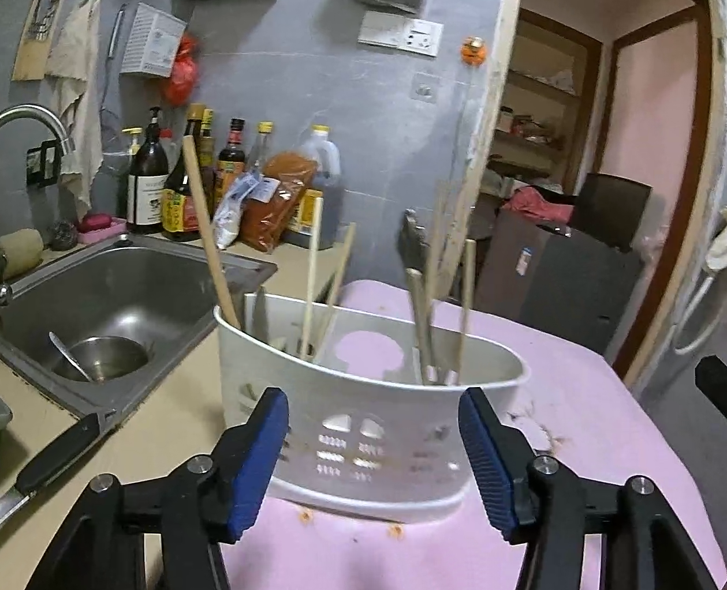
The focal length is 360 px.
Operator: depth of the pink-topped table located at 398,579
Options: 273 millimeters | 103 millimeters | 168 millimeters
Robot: 168 millimeters
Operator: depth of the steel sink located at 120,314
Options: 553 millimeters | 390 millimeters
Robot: 553 millimeters
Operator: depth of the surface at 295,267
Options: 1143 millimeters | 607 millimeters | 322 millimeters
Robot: 607 millimeters
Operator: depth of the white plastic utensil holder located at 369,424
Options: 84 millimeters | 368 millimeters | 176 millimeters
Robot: 176 millimeters
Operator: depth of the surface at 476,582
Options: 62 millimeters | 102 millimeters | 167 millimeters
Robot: 167 millimeters
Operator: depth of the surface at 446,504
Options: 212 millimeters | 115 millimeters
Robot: 212 millimeters
